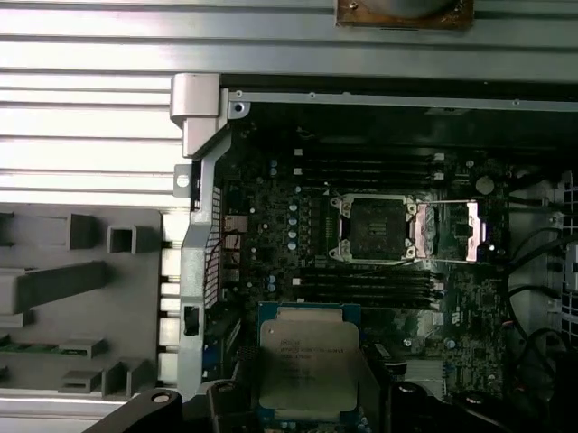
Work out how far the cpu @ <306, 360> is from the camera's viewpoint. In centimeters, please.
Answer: 15.2 cm
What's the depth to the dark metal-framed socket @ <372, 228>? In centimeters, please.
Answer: 38.6 cm
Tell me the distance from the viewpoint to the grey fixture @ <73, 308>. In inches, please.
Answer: 15.9 in
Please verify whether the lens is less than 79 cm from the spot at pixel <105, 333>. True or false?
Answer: True
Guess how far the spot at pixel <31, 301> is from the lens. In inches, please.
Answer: 11.2 in
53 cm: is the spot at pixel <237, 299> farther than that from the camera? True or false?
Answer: False
